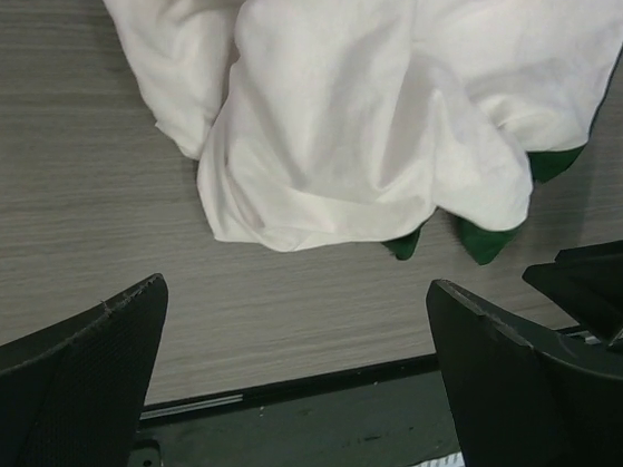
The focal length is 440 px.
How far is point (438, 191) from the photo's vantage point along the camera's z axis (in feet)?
0.941

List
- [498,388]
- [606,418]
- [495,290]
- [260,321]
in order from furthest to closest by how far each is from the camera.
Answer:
[495,290], [260,321], [498,388], [606,418]

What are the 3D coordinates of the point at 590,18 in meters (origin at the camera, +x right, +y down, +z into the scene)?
(0.227, -0.175, 0.352)

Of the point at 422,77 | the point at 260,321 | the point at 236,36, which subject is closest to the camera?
the point at 236,36

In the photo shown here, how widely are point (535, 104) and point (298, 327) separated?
0.255m

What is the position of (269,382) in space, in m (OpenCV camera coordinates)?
(-0.036, 0.126, 0.368)

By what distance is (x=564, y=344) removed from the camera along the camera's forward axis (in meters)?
0.088

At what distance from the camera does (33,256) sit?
0.938 feet

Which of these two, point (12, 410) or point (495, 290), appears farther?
point (495, 290)

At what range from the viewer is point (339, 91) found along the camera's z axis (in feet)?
0.796

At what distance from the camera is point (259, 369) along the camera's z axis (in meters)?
0.361

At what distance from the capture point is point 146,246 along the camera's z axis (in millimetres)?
307

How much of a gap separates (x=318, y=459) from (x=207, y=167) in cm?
28.9

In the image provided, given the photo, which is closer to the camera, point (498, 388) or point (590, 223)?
point (498, 388)

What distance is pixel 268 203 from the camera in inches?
11.18

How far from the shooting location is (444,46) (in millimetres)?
339

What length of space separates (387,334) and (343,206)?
158 mm

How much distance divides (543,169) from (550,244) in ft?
0.306

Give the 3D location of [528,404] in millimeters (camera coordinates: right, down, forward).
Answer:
(42, 33, 84)

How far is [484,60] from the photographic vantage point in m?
0.354

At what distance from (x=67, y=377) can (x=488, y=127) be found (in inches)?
11.09

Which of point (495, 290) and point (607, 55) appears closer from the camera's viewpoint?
point (607, 55)
